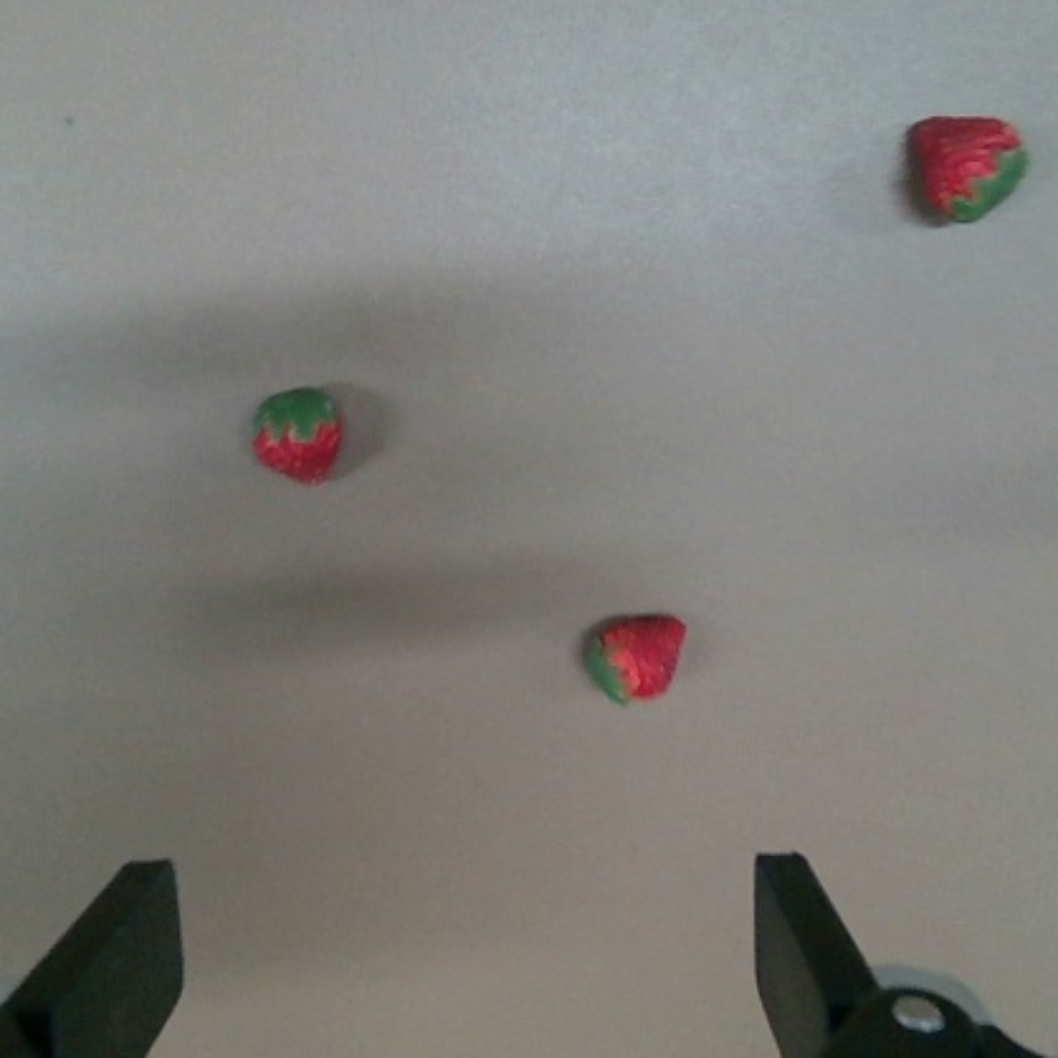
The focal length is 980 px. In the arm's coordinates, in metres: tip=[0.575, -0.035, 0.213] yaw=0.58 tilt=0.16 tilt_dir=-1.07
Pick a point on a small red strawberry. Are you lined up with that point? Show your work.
Small red strawberry: pixel (631, 649)
Going straight down, the gripper lands at: (505, 518)
Gap right in the picture ≈ 0.047 m
Gap up in the picture ≈ -0.046 m
Picture right, in the arm's axes = (cos(yaw), sin(yaw)) = (cos(0.58), sin(0.58)) = (0.836, 0.548)
Picture up, in the arm's axes = (-sin(yaw), cos(yaw)) = (-0.548, 0.836)
Move = gap right × picture right + gap up × picture up = 0.047 × (0.836, 0.548) + (-0.046) × (-0.548, 0.836) = (0.065, -0.013) m
Goal = tip + move = (0.575, -0.035) + (0.065, -0.013) = (0.640, -0.048) m
Length of the move = √(0.065² + (-0.013)²) = 0.066 m
Lined up (within 0.02 m)? 0.066 ≥ 0.02, so no
